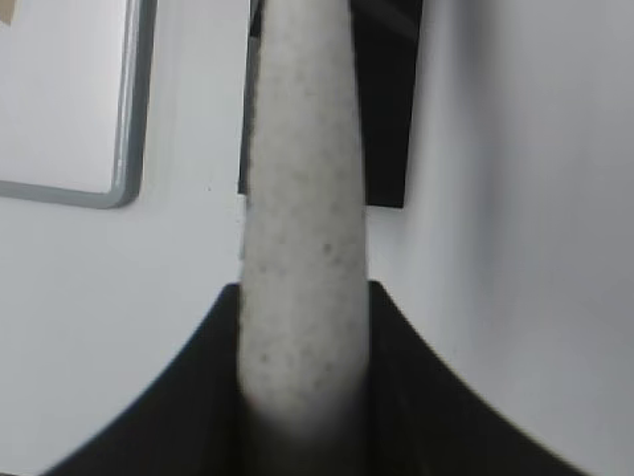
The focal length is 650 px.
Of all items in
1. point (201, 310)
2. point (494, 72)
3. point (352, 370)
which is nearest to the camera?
point (352, 370)

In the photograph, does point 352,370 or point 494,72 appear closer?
point 352,370

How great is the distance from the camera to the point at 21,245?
332mm

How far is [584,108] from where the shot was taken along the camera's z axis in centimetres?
29.4

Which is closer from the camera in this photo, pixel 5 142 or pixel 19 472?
pixel 5 142

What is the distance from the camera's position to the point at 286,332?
8.7cm

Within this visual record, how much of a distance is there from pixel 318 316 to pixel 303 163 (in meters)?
0.02

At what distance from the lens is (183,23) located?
0.31 metres

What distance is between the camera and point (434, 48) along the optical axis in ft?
0.97

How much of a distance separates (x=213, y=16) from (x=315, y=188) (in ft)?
0.79

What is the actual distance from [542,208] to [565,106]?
0.05m

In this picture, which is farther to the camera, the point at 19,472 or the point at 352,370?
the point at 19,472

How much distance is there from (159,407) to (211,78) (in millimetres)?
252

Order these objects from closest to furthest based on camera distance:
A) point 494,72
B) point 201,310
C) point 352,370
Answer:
1. point 352,370
2. point 494,72
3. point 201,310

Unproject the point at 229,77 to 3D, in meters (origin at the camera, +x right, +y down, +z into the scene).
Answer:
(-0.042, -0.077, 0.308)

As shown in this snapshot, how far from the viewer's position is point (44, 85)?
31.2cm

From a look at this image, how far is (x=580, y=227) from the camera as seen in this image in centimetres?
30.3

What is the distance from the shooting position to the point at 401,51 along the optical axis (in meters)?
0.29

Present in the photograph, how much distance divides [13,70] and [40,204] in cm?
6.6

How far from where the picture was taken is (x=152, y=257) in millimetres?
327

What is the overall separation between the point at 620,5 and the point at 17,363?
34.0 cm

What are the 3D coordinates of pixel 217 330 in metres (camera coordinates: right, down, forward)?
(-0.015, 0.014, 0.099)

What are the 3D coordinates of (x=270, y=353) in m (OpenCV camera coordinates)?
(-0.006, 0.015, 0.087)
